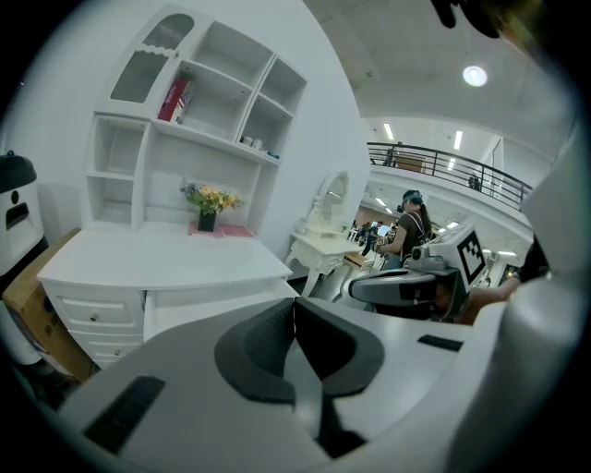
Tell me the distance from the viewpoint to pixel 254,106.
(1) 288 centimetres
(2) 139 centimetres
(3) 67 centimetres
3
Tell me the distance from the viewpoint to pixel 256,330.
(1) 3 centimetres
(2) 6 centimetres
2
Tell me the distance from the viewpoint to pixel 393,128.
(1) 327 centimetres
(2) 582 centimetres
1
